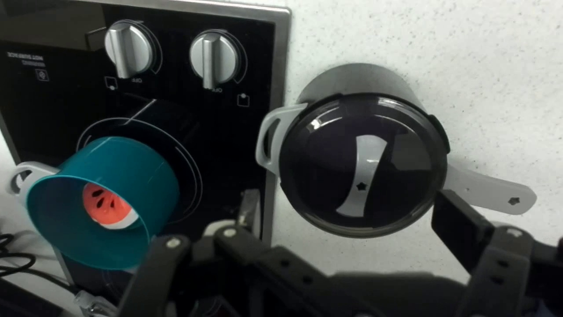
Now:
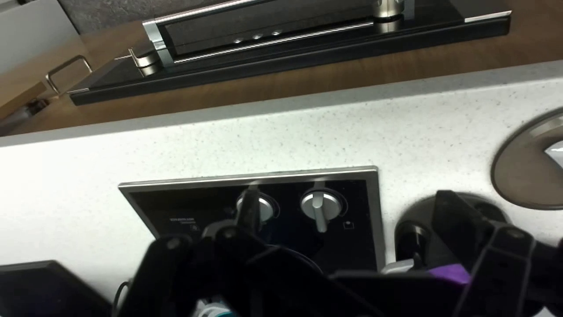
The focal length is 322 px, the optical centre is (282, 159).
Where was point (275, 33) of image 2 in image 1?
out of view
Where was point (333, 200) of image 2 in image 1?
[230, 51]
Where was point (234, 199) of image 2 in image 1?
[103, 29]
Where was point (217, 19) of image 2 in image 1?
out of view
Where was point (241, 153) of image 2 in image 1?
out of view
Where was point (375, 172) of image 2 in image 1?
[288, 17]
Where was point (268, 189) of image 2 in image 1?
[151, 19]
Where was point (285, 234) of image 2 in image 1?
[164, 106]
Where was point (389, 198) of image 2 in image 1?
[296, 66]
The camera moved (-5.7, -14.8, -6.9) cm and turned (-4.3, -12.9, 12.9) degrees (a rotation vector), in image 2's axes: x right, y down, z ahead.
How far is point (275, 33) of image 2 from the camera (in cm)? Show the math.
Match in image 1: out of view, so can't triangulate
Depth ≈ 46.3 cm
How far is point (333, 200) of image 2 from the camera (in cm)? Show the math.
Match in image 1: (230, 51)
Lens distortion: small
Corrected for the turn = (230, 51) rotated by (4.3, 12.9, -12.9) degrees = (276, 32)
Parallax in y = 32 − 200 = -168 px
Pixels from centre = 32 − 159 = -127 px
Depth = (focal length × move down − pixels from centre × move ahead) / parallax = (322 × (-14.8) − (-127) × (-6.9)) / (-168) = (-4765.6 − 876.3) / (-168) = -5641.9 / (-168) = 33.6 cm
